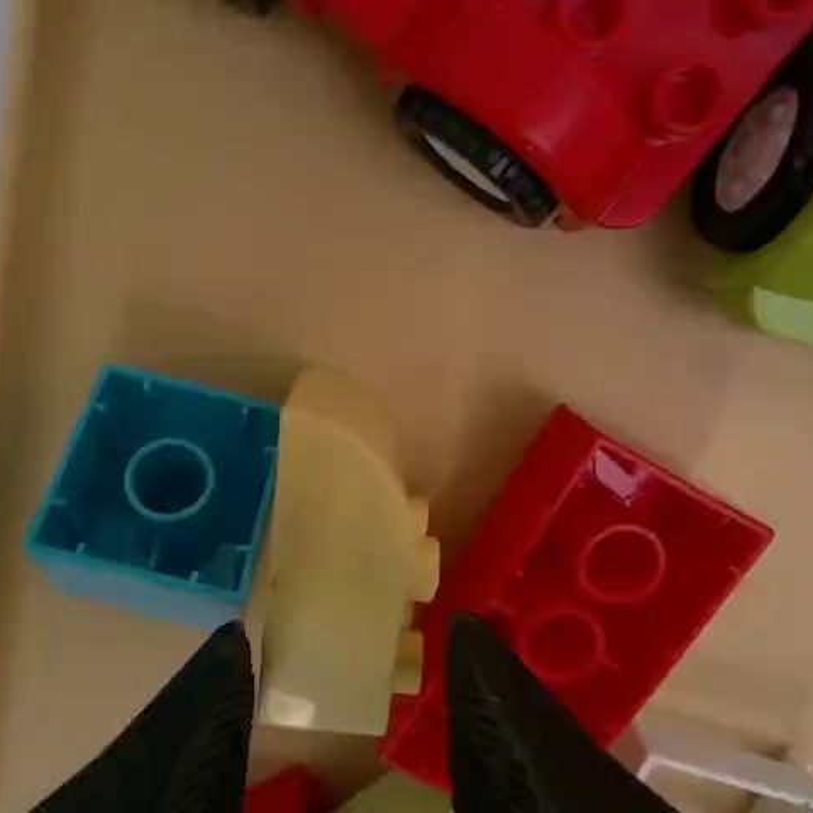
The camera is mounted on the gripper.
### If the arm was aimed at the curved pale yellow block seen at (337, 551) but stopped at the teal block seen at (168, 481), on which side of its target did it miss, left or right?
Left.

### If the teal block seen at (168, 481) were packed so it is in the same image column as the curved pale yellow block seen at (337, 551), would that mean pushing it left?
No.

